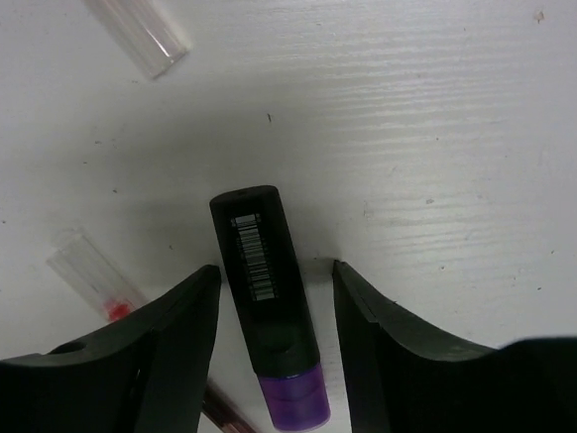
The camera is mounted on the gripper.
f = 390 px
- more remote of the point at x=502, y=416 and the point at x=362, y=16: the point at x=362, y=16
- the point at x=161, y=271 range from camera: 150 millimetres
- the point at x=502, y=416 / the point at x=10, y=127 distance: 151 millimetres
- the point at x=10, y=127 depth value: 127 millimetres
